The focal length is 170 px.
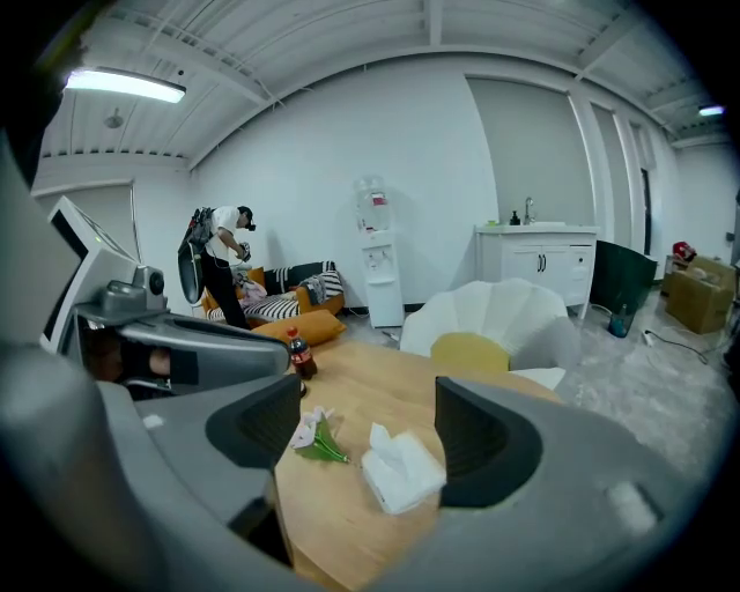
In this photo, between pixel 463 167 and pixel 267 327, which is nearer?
pixel 267 327

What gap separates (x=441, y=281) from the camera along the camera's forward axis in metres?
1.599

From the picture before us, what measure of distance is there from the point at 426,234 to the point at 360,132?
116.8cm

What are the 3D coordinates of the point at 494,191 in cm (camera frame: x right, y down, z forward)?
(113.4, -89.8, 121.4)

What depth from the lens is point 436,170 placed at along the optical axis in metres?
1.290

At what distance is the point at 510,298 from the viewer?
2.625ft

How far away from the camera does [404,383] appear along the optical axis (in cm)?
39.5

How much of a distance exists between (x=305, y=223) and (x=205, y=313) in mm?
1760

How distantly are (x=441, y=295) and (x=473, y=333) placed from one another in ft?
1.065

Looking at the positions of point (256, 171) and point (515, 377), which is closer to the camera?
point (515, 377)

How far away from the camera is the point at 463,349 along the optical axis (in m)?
0.795

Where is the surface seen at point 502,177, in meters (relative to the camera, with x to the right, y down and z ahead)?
(1.249, -1.057, 1.185)

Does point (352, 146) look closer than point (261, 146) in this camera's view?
Yes

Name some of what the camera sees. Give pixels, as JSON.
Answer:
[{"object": "tissue pack", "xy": [404, 468]}, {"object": "person", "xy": [221, 260]}]

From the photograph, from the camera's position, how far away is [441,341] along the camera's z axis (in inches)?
35.11

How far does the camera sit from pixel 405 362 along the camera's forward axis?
1.532ft

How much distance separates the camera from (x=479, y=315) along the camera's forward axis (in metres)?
0.915

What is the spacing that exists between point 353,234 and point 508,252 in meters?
1.315
